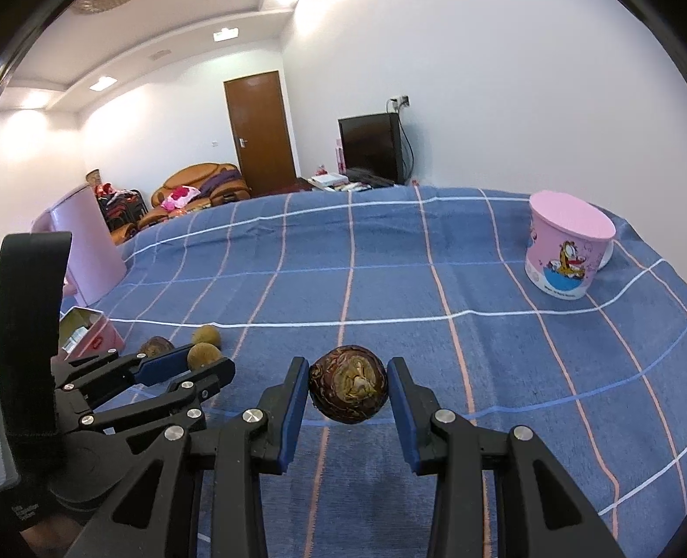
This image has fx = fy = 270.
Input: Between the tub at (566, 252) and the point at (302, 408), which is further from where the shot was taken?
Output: The tub at (566, 252)
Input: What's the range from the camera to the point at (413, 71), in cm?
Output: 113.8 cm
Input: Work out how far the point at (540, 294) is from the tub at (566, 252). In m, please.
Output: 0.053 m
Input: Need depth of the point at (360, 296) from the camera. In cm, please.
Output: 25.2 cm
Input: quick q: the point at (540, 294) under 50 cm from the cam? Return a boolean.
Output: True
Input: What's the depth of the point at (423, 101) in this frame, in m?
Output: 1.192 m
